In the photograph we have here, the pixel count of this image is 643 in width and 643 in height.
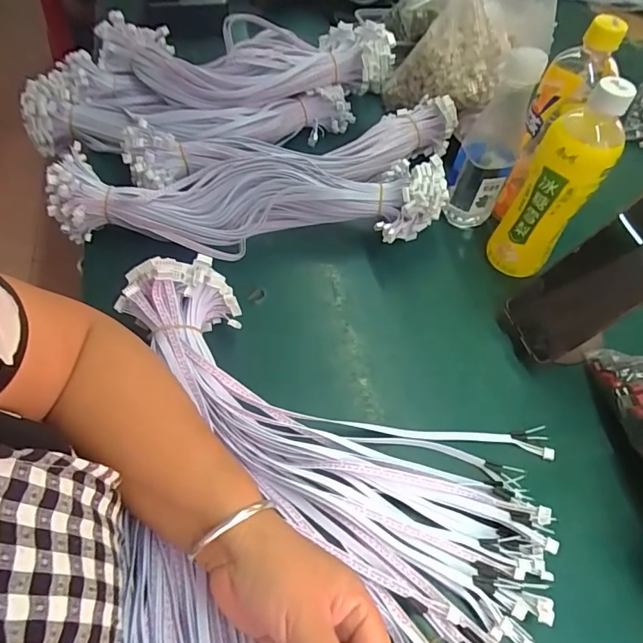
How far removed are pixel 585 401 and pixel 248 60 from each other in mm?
528

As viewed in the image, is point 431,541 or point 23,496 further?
point 431,541

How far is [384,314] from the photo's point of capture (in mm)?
480

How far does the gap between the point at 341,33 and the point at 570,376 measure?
1.748ft

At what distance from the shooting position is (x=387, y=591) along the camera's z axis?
1.093 ft

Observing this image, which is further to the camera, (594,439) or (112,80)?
(112,80)

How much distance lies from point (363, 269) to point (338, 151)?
0.169m

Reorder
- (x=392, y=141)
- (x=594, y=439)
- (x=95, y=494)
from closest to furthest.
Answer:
(x=95, y=494) < (x=594, y=439) < (x=392, y=141)

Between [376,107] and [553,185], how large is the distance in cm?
35.4

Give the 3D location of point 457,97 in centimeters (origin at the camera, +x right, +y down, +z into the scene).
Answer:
(17.6, -29.0, 60.2)

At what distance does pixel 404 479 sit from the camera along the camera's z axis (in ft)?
1.180

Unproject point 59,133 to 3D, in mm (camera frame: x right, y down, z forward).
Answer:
(-322, -231, 571)

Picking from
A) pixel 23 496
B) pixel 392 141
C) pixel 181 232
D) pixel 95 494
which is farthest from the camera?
pixel 392 141

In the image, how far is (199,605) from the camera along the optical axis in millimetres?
305

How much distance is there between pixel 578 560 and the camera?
1.157ft

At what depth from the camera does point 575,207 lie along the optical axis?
435mm

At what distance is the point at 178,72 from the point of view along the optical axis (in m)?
0.561

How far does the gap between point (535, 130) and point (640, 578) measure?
41.0cm

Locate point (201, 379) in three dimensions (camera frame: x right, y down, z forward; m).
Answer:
(-0.098, 0.047, 0.380)

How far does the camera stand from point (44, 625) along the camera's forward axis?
0.655 feet

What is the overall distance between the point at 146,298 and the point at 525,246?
377 mm

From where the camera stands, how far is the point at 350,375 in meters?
0.435

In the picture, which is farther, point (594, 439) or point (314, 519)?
point (594, 439)
